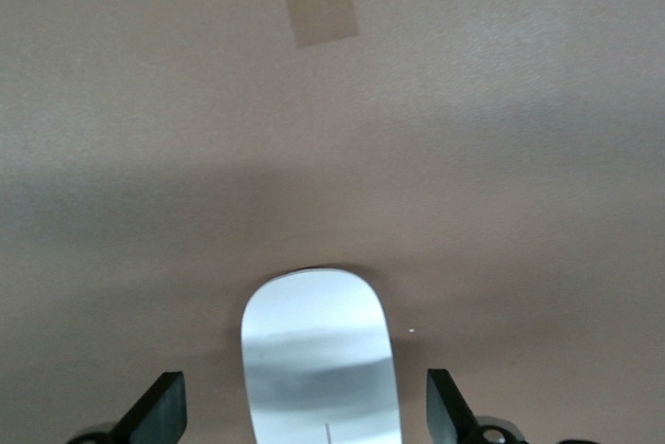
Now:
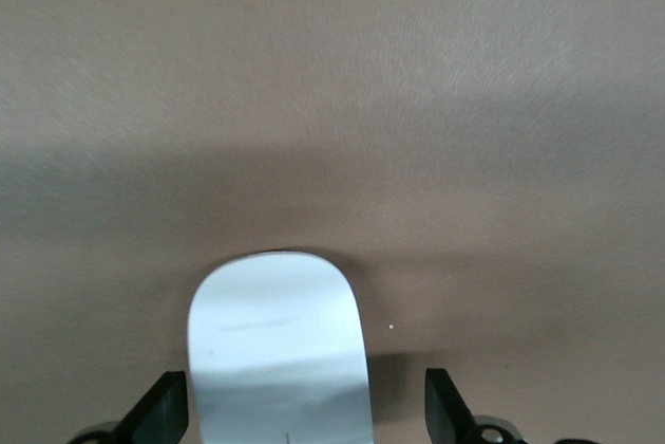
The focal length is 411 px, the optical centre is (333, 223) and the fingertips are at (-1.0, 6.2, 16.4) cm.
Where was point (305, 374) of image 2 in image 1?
[339, 373]
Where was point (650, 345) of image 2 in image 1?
[642, 340]
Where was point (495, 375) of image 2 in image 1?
[502, 371]
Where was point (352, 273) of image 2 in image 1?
[377, 285]
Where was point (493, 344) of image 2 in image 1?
[500, 343]
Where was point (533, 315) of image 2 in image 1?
[535, 316]
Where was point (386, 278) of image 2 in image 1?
[406, 287]
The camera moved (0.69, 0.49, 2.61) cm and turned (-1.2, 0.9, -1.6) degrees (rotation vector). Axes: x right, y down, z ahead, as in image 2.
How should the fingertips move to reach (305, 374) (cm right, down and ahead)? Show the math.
Same point in image 1: (339, 373)
Lens distortion: small
Corrected for the turn = (339, 373) rotated by (1.2, -0.9, 1.6) degrees = (328, 363)
Disparity in x = 328 − 305 = 23 px
Pixels from centre = 328 − 333 = -5 px
Depth = (focal length × move right − pixels from centre × move ahead) / disparity = (411 × 0.69 − (-5) × 2.61) / 23 = (283.59 − (-13.05)) / 23 = 296.64 / 23 = 12.9 cm
Right of the camera = (x − centre x) × depth / focal length = (305 − 333) × 12.9 / 411 = -0.9 cm
Down from the camera = (y − centre y) × depth / focal length = (374 − 223) × 12.9 / 411 = 4.7 cm
From the fingertips = (right, down, depth) − fingertips = (-0.9, 4.7, 12.9) − (-1.0, 6.2, 16.4) = (0.1, -1.5, -3.5) cm
Between the fingers? maybe
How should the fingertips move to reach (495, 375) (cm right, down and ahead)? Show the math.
Same point in image 1: (502, 371)
Lens distortion: small
Corrected for the turn = (502, 371) rotated by (1.2, -0.9, 1.6) degrees = (489, 365)
Disparity in y = 365 − 375 = -10 px
Pixels from centre = 365 − 223 = 142 px
Depth = (focal length × move down − pixels from centre × move ahead) / disparity = (411 × 0.49 − 142 × 2.61) / (-10) = (201.39 − 370.62) / (-10) = -169.23 / (-10) = 16.9 cm
Right of the camera = (x − centre x) × depth / focal length = (495 − 333) × 16.9 / 411 = 6.7 cm
Down from the camera = (y − centre y) × depth / focal length = (375 − 223) × 16.9 / 411 = 6.3 cm
From the fingertips = (right, down, depth) − fingertips = (6.7, 6.3, 16.9) − (-1.0, 6.2, 16.4) = (7.7, 0.1, 0.5) cm
Between the fingers? no
